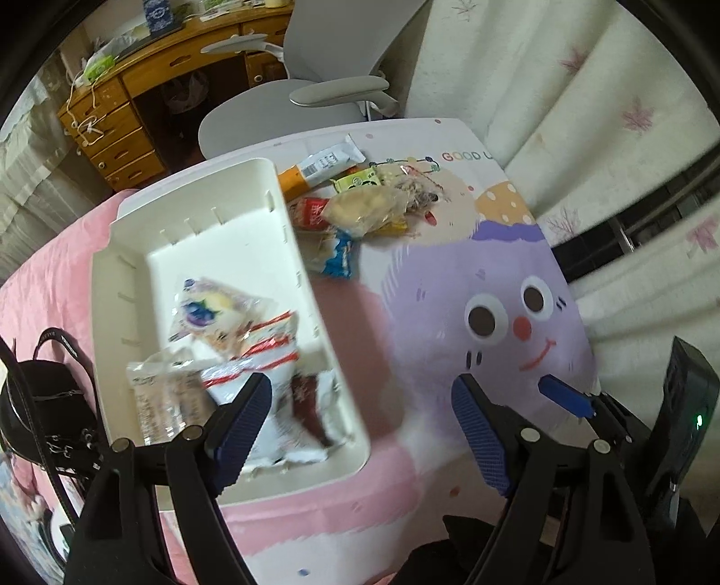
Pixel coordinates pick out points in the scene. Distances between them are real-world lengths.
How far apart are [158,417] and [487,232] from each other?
0.455m

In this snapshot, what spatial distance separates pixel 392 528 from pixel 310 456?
0.478 ft

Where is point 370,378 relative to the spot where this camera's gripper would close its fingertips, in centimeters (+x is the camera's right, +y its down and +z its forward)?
(1.3, 4.3, 15.9)

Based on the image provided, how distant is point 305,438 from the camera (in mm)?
219

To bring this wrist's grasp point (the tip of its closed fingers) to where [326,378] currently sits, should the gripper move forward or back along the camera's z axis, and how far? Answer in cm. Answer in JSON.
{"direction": "forward", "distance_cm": 13.0}

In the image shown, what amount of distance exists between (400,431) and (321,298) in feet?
0.563

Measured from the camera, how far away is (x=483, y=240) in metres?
0.355

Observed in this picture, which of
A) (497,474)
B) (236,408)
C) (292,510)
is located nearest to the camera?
(497,474)

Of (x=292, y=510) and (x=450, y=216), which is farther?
(x=450, y=216)

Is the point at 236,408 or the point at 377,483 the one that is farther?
the point at 377,483

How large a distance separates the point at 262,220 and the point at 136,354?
0.236m

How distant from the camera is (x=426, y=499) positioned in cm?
25.5

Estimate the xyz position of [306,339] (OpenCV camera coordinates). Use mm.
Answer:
(-55, 37, 292)

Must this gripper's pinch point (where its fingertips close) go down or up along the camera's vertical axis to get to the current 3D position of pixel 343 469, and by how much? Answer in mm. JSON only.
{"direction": "down", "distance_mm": 96}

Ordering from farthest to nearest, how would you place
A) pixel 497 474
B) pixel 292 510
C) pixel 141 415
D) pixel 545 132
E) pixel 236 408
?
pixel 545 132, pixel 292 510, pixel 141 415, pixel 236 408, pixel 497 474

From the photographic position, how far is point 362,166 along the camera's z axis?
1.218 feet

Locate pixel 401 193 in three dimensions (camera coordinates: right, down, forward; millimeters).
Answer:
(48, -124, 289)

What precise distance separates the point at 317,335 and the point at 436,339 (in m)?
0.134

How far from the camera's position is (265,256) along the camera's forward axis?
316 millimetres

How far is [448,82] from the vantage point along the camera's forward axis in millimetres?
414

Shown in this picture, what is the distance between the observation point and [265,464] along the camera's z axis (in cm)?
22.6

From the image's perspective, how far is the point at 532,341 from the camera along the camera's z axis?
0.319 m

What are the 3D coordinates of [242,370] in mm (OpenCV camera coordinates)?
(-102, 57, 225)

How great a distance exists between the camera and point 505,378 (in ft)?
0.991

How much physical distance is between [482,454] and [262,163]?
30.7cm

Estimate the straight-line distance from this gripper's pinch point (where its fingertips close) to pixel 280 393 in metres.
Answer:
0.113

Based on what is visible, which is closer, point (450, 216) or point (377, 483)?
point (377, 483)
